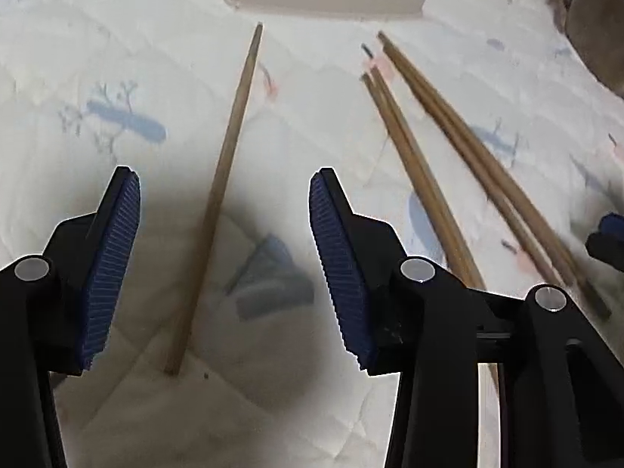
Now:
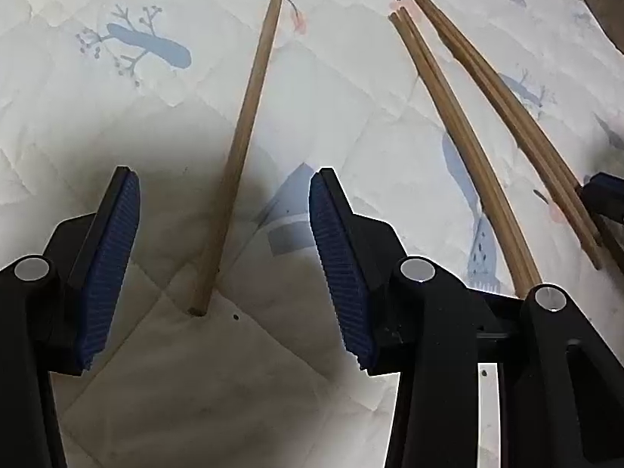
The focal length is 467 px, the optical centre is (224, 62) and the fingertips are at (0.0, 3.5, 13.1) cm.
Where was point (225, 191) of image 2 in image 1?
[197, 261]
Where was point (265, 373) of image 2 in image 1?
[234, 424]
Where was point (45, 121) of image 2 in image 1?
[31, 198]
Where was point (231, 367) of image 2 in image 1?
[203, 419]
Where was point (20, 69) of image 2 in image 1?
[6, 148]
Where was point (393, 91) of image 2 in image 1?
[363, 154]
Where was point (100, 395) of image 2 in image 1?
[89, 441]
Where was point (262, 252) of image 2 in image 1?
[231, 318]
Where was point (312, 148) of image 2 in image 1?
[281, 216]
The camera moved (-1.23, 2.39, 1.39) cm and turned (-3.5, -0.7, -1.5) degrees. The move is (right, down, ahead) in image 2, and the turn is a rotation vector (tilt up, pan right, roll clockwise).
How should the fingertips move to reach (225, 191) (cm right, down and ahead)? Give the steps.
Match in image 1: (197, 261)
Lens distortion: too large to triangulate
Estimated depth ≈ 18.6 cm
Right of the camera ≈ 0.0 cm
Down from the camera ≈ 5.3 cm
Offset = (right, down, depth) − fingertips = (0.0, 5.3, 18.6) − (0.0, 3.5, 13.1) = (0.0, 1.8, 5.5) cm
Would closing now pinch that exact spot? no
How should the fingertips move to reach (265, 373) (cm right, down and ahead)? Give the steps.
Match in image 1: (234, 424)
Lens distortion: too large to triangulate
Estimated depth ≈ 13.4 cm
Right of the camera ≈ 1.4 cm
Down from the camera ≈ 10.7 cm
Offset = (right, down, depth) − fingertips = (1.4, 10.7, 13.4) − (0.0, 3.5, 13.1) = (1.4, 7.2, 0.3) cm
Would closing now pinch that exact spot? no
